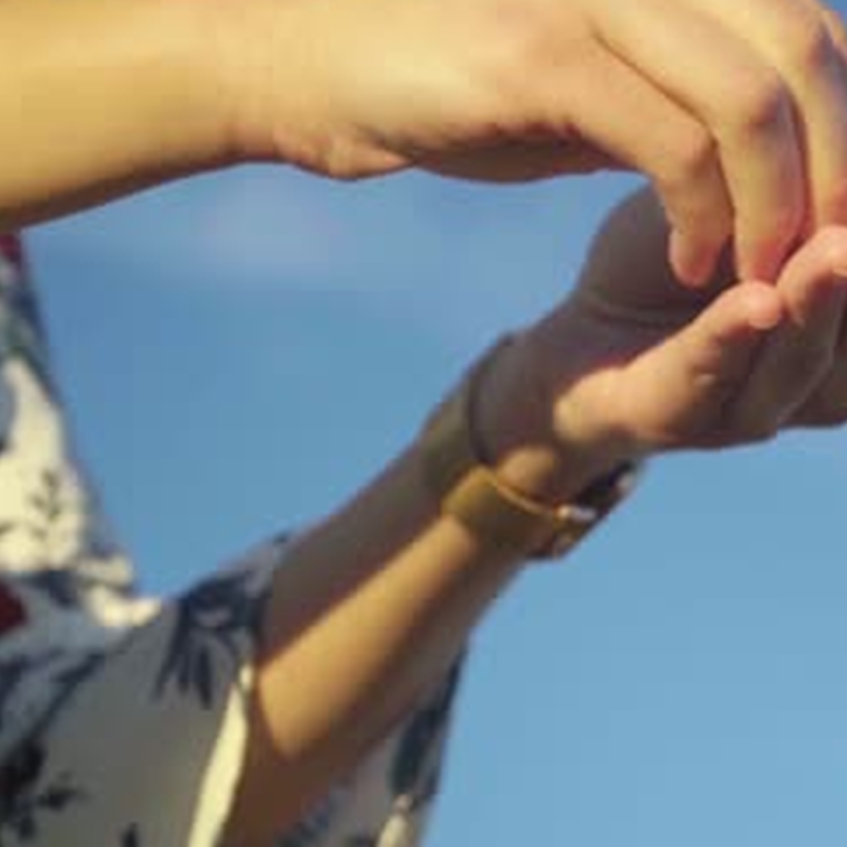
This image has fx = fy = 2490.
* **point (x=663, y=124) z distance from camera (cm):** 57.1
* **range point (x=817, y=225) to the gold wristband at (x=498, y=495) (cm):** 21.3
* **point (x=817, y=225)-the gold wristband at (x=498, y=495) closer to camera:** point (x=817, y=225)
* **point (x=253, y=15) distance from point (x=663, y=124) (cm):** 10.3
